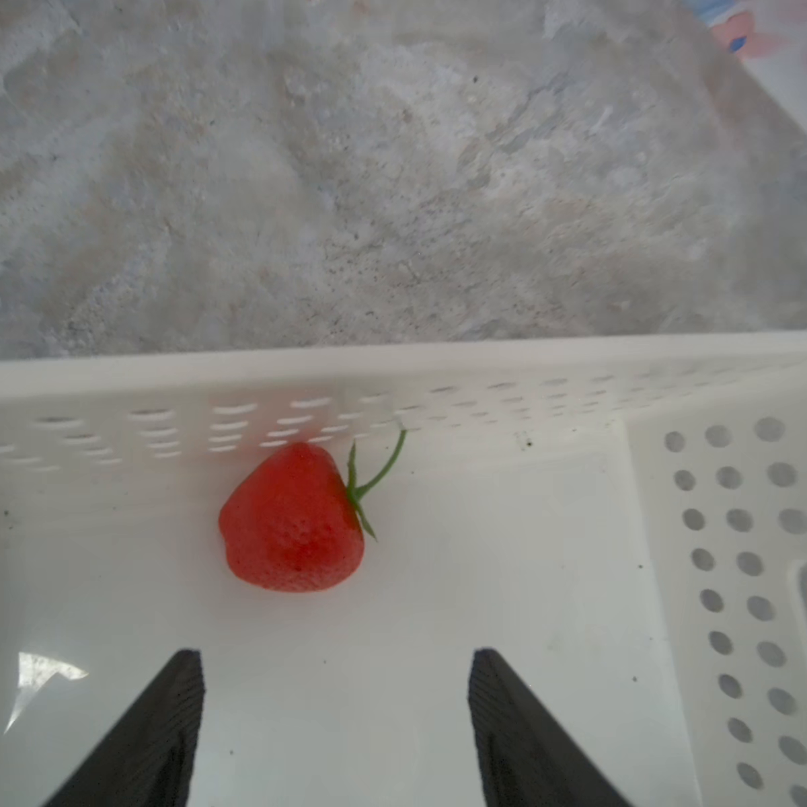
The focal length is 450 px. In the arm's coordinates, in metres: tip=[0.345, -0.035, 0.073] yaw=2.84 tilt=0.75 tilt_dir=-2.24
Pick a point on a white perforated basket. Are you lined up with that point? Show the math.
White perforated basket: pixel (192, 380)
Where the gripper would land if lowered vertically: (281, 614)
Error right in the picture ≈ -0.033 m
Error up in the picture ≈ 0.049 m
Picture right, in the arm's axes = (cos(yaw), sin(yaw)) = (cos(2.84), sin(2.84)) = (-0.955, 0.297)
Picture up, in the arm's axes = (-sin(yaw), cos(yaw)) = (-0.297, -0.955)
Move = error right × picture right + error up × picture up = -0.033 × (-0.955, 0.297) + 0.049 × (-0.297, -0.955) = (0.017, -0.057) m
Target = tip + move = (0.345, -0.035) + (0.017, -0.057) = (0.362, -0.092) m
Distance to move = √(0.017² + (-0.057)²) = 0.059 m
Lined up (within 0.02 m)? 0.059 ≥ 0.02, so no
